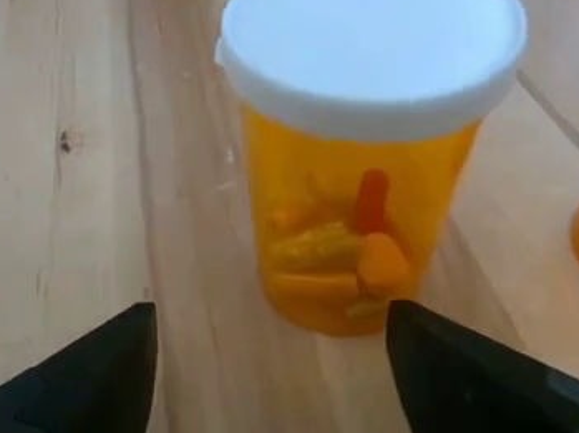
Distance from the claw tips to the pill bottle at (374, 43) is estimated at 6 centimetres.
